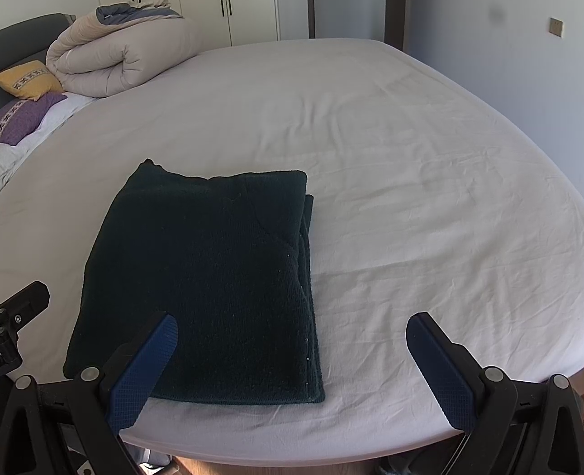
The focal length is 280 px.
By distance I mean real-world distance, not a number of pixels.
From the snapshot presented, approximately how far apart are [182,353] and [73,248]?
230mm

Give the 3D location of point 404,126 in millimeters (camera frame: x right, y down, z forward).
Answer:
(173, -170, 381)

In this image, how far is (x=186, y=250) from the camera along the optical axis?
0.217 m

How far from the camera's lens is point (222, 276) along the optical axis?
197mm

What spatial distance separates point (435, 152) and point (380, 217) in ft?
0.536

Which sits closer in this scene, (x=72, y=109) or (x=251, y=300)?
(x=251, y=300)

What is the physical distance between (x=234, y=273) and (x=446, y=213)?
0.678 ft

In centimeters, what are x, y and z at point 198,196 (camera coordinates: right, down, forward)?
(-9.3, -4.1, 26.7)

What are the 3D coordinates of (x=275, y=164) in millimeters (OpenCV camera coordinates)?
(-19, -88, 327)

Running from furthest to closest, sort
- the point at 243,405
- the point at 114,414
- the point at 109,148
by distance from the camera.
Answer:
1. the point at 109,148
2. the point at 243,405
3. the point at 114,414

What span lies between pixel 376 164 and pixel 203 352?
270 millimetres

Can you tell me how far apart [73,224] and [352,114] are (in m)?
0.455

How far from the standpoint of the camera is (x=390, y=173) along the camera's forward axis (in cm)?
29.7

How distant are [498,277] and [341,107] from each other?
0.370 meters

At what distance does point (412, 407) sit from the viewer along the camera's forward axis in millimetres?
143

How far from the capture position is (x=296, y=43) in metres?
1.061

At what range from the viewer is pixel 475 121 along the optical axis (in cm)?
39.2

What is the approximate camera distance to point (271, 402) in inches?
5.71

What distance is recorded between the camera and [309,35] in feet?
6.700

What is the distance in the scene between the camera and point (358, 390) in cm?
15.7

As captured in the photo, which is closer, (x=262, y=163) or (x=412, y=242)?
(x=412, y=242)

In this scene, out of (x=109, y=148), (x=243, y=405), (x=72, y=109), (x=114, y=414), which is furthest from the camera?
(x=72, y=109)

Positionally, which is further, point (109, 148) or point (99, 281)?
point (109, 148)
